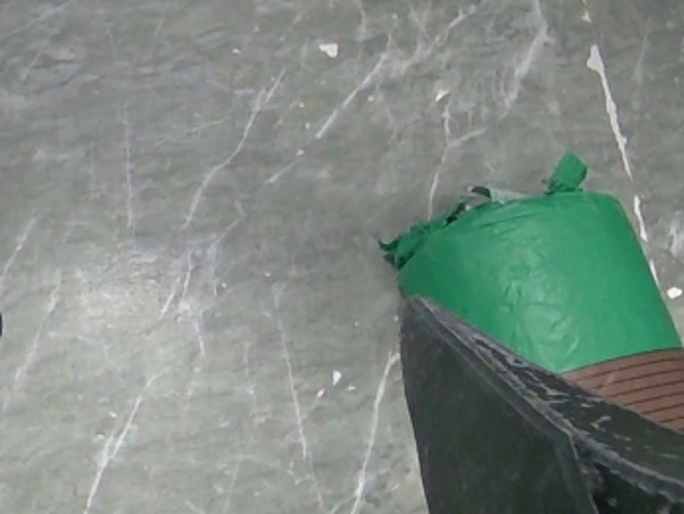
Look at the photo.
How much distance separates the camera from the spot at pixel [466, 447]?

Close to 4.7 in.

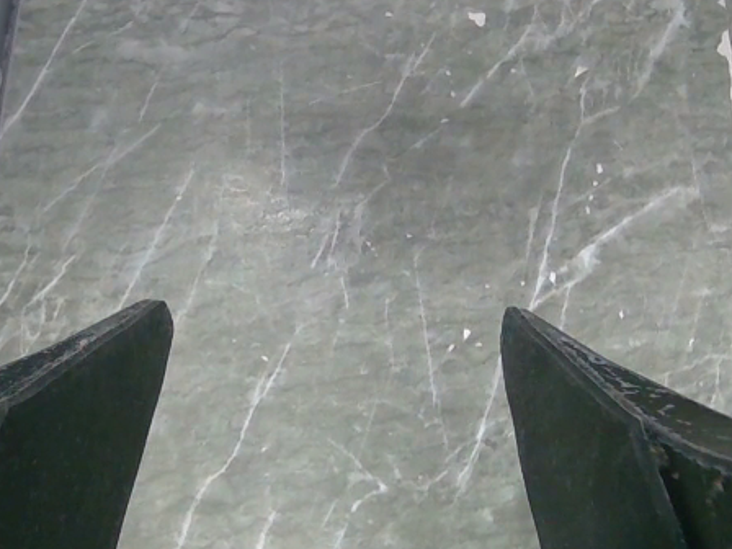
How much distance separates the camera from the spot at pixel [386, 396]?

Close to 15.6 in.

